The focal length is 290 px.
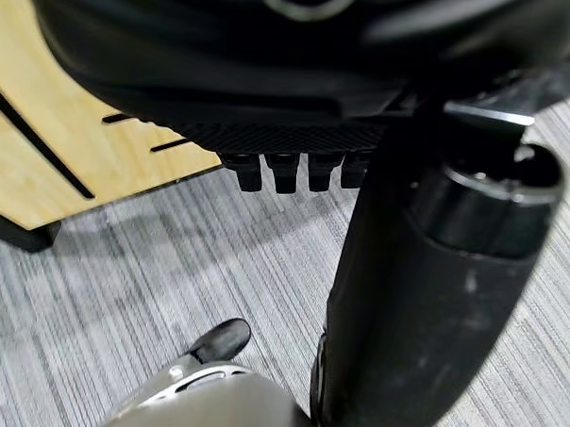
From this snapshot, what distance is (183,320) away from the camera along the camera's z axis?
1.879 feet

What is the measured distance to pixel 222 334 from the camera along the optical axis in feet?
1.865

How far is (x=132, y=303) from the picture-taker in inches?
22.72

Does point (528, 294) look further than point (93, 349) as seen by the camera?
Yes

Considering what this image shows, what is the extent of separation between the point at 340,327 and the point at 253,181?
0.349 ft

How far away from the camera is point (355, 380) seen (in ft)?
0.239

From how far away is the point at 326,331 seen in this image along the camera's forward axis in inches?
3.33

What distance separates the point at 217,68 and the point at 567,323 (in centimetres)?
98.2

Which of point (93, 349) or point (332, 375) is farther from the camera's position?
point (93, 349)

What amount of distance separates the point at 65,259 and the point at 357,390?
0.696 metres

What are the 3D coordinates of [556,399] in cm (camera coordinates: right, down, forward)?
(60.8, 41.6, 58.0)

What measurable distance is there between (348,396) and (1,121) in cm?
43.3

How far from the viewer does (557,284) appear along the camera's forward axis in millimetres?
696

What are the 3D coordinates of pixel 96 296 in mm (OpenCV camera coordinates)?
(-369, 164, 577)

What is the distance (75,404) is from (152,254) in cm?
28.9

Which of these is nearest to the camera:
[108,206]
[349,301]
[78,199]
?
[349,301]

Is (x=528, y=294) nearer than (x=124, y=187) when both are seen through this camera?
No

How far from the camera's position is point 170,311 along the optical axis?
1.894 ft

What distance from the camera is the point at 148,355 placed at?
54.7cm

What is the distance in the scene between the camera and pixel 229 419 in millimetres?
158

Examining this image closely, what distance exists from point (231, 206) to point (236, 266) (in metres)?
0.139

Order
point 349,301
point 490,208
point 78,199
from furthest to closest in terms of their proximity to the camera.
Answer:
point 78,199, point 349,301, point 490,208

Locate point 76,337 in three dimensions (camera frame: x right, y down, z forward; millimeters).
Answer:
(-391, 235, 549)
